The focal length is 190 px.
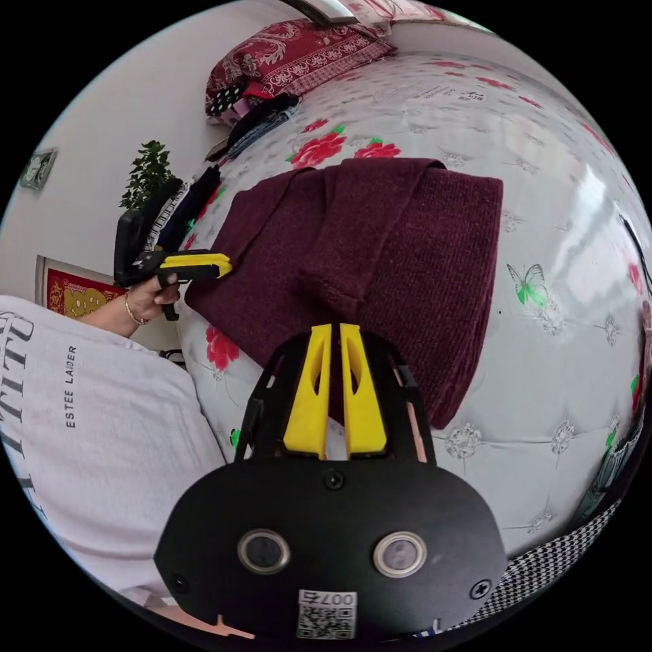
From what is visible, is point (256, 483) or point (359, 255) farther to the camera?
point (359, 255)

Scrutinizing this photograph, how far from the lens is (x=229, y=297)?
10.52 inches

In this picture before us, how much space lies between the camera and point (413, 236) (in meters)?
0.15

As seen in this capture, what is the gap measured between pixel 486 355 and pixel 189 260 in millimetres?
385

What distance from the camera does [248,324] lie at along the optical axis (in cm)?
23.6

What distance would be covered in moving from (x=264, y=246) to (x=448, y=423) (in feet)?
1.00

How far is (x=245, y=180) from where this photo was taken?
0.42 metres

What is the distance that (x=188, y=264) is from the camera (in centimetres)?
23.4

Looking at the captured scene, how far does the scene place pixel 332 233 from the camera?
179 millimetres

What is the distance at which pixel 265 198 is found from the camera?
27.4 centimetres

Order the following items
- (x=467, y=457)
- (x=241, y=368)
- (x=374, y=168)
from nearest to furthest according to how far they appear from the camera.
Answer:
(x=467, y=457), (x=374, y=168), (x=241, y=368)

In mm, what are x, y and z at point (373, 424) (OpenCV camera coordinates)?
(18, 34, 64)

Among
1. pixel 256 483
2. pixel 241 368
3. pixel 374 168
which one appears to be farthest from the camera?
pixel 241 368

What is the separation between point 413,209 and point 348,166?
0.347 ft

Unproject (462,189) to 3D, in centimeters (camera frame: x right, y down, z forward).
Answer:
(13.6, -14.2, 12.8)

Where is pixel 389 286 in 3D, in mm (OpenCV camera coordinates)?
(54, -39, 153)

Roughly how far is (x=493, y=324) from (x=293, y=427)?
0.576 feet

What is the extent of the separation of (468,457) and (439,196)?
0.24 m

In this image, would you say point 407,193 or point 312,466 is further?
point 407,193

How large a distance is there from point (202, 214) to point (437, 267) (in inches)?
31.53

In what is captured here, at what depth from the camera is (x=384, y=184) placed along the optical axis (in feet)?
0.52

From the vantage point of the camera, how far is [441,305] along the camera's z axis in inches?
5.08
